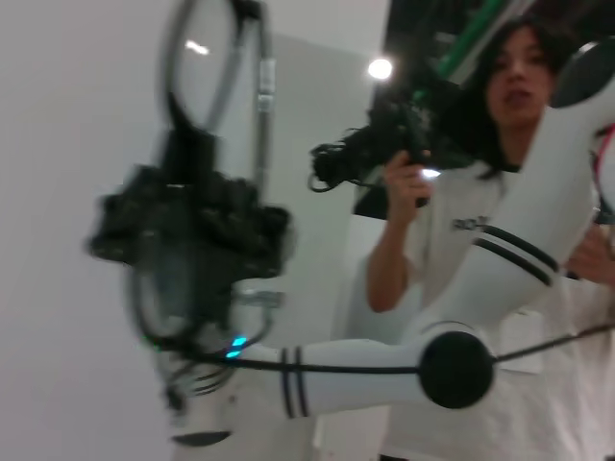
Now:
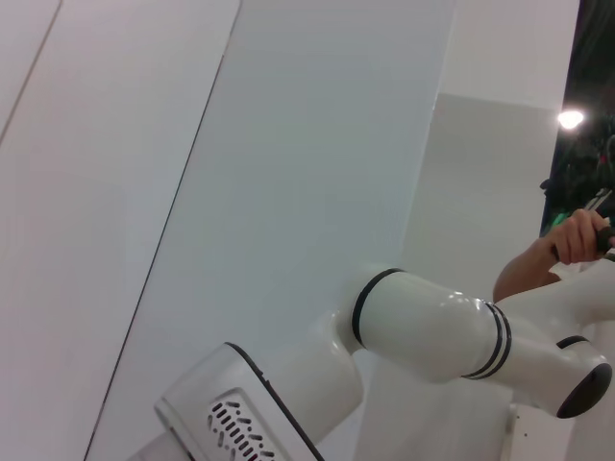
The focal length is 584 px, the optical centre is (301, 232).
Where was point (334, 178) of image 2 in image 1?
[153, 118]
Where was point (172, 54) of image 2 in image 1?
out of view
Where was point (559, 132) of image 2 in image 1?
[375, 78]
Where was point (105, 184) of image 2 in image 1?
out of view
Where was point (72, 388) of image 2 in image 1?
out of view
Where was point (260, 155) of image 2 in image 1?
[58, 87]
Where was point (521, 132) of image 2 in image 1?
[340, 76]
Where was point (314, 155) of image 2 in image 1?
[127, 90]
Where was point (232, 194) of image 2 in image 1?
[22, 136]
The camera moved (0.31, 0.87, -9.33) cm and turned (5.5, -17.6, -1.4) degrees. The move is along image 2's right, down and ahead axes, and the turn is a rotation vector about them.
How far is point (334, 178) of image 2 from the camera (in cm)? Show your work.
In image 1: (153, 118)
Lens distortion: small
Without the rotation = (153, 118) rotated by (-5.5, 17.6, 1.4) degrees = (338, 177)
Shift in x = 338 - 334 = 4 px, too small to triangulate
Depth ≈ 94.5 cm
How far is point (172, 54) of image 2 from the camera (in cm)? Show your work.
In image 1: out of view, so can't triangulate
Depth ≈ 84.9 cm
